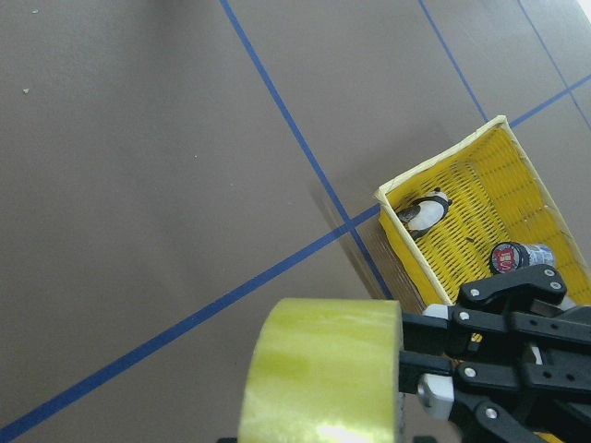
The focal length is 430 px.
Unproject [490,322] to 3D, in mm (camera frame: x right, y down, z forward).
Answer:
(89, 45, 195)

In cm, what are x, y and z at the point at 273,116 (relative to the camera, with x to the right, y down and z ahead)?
(-2.4, -12.0, 48.2)

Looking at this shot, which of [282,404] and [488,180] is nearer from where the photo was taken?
[282,404]

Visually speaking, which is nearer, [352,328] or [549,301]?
[352,328]

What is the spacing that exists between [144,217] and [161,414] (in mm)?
161

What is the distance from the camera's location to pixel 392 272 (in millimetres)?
505

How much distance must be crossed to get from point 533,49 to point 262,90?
74.5cm

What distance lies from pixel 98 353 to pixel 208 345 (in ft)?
0.283

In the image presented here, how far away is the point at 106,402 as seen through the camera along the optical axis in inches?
12.36

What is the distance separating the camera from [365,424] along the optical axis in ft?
0.431

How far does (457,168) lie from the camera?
62.0 centimetres

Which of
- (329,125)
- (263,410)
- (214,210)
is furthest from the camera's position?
(329,125)

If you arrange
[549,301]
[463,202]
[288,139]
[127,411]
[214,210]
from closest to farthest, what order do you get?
[549,301]
[127,411]
[214,210]
[288,139]
[463,202]

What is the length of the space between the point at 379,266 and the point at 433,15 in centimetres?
50.1

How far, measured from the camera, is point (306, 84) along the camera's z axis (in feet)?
1.719

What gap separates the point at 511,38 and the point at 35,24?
0.872m

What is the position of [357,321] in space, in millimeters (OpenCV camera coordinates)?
(24, 37, 163)

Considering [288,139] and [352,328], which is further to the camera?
[288,139]

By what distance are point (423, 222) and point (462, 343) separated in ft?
1.024

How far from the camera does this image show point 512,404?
0.172 m

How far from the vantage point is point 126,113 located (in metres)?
0.390

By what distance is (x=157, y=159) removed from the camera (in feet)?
1.288

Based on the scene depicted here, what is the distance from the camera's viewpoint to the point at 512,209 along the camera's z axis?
0.631 meters
